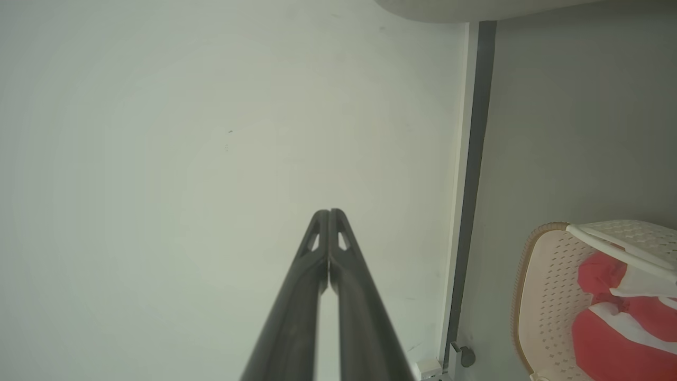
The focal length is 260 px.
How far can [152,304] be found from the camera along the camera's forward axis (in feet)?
1.87

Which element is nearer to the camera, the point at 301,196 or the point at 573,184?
the point at 573,184

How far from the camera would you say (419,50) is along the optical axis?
52.5 centimetres

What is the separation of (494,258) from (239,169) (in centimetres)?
55.5

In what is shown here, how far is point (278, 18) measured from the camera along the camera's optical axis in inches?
18.24

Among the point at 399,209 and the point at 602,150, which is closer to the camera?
the point at 602,150

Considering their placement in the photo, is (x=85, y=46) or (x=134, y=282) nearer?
(x=85, y=46)

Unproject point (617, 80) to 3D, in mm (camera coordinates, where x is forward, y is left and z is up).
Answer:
(306, -345, 162)

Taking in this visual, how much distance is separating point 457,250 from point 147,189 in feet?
2.28

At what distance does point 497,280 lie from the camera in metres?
0.54

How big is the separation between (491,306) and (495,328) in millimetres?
48

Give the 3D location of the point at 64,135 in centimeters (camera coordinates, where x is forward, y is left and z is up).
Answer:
(44.4, 48.9, 13.3)

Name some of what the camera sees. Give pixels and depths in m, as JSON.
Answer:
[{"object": "basket", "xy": [545, 296], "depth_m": 0.395}]

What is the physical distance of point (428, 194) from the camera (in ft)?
2.08

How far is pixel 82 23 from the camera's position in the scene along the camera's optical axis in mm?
404

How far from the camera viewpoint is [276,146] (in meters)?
0.53

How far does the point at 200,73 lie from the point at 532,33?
57.5 centimetres

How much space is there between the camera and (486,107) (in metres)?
0.51
